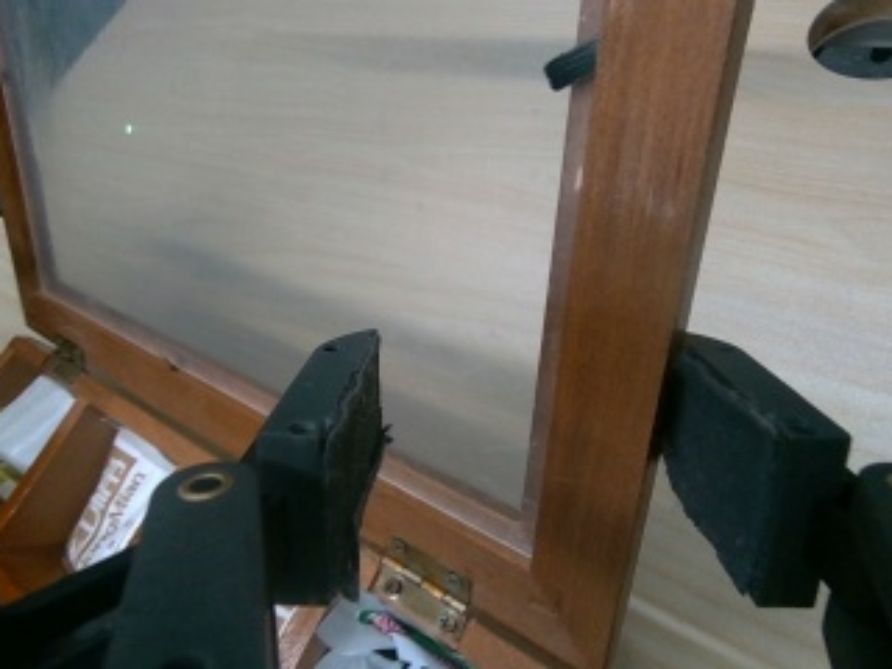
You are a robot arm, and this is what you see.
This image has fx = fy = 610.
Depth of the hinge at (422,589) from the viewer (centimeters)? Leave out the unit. 13.8
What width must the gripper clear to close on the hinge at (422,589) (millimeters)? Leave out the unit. 14
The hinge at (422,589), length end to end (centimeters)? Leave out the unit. 2.4
